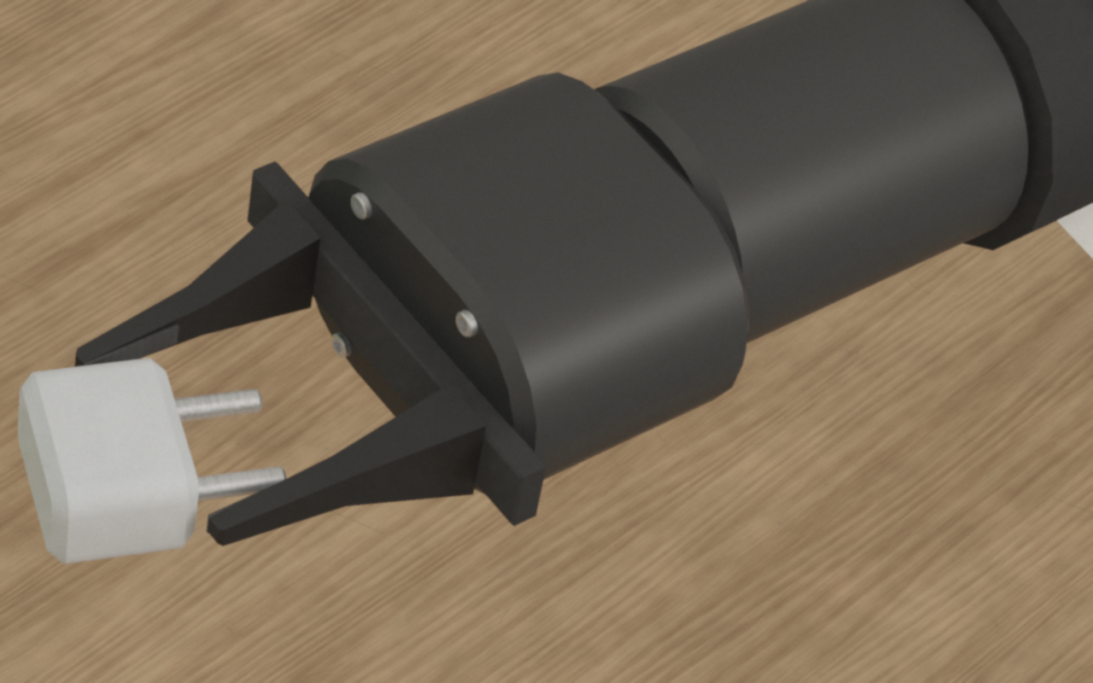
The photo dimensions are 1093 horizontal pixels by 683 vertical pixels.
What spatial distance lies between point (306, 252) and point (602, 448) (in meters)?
0.067

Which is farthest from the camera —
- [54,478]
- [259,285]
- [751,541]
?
[751,541]

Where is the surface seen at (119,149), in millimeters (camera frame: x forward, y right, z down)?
(2667, -292, -131)

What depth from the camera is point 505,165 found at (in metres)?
0.727

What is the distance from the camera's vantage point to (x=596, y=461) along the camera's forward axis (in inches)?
96.02

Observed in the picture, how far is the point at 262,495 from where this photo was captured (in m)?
0.694

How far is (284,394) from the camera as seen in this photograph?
248.3cm

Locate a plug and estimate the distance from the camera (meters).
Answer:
(121,458), 0.686 meters

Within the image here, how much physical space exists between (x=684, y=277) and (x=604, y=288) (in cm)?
1.7

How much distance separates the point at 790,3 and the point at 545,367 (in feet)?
6.930

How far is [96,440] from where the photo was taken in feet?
2.258

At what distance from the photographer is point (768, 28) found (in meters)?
0.764

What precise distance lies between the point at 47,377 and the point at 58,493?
2.6cm

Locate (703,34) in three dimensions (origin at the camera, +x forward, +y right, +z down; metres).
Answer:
(2.768, 0.111, -0.218)

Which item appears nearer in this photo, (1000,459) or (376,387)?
(376,387)

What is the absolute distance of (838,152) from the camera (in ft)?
2.447

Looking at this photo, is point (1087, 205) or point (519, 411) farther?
point (1087, 205)

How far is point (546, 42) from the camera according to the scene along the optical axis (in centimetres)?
276.0
